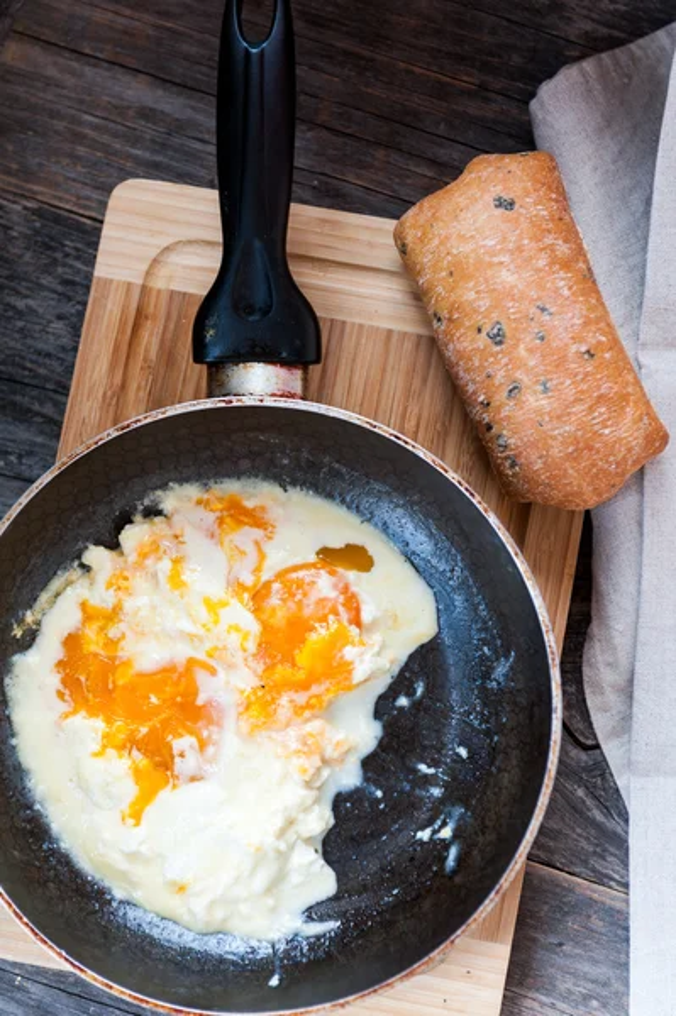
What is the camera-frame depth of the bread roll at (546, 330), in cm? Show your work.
Edge pixels: (461, 172), (600, 505)
Physical size parallel to the image plane ≈ 13.9 cm
Size in the image = √((600 − 461)² + (505 − 172)²) = 361 px
Focal length ≈ 2160 px
Depth = focal length × physical size / size in the image = 2160 × 13.9 / 361 = 83.2 cm
